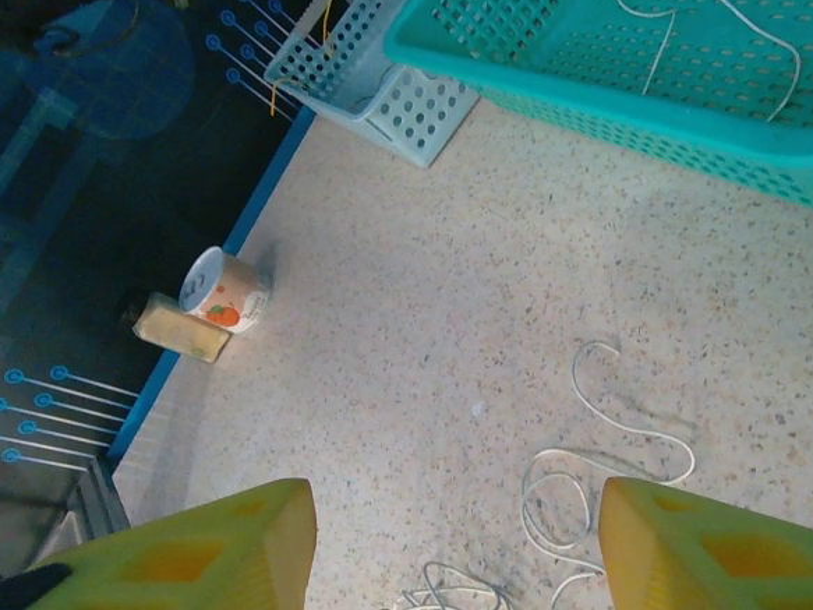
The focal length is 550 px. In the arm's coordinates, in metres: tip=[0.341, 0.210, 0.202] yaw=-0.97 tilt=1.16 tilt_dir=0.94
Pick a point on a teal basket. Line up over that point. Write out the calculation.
Teal basket: pixel (537, 35)
Going straight down, the gripper lands at: (740, 593)
Gap right in the image ~ -0.034 m
Gap up in the image ~ 0.397 m
Image right, in the arm's axes = (cos(yaw), sin(yaw)) = (cos(-0.97), sin(-0.97)) = (0.565, -0.825)
Image up, in the arm's axes = (-sin(yaw), cos(yaw)) = (0.825, 0.565)
Move = gap right * image right + gap up * image up = -0.034 * (0.565, -0.825) + 0.397 * (0.825, 0.565) = (0.308, 0.252) m
New position = tip + move = (0.341, 0.210) + (0.308, 0.252) = (0.649, 0.462) m
Distance to move = sqrt(0.308**2 + 0.252**2) = 0.398 m
Lined up before the move (within 0.02 m)? 0.398 >= 0.02, so no
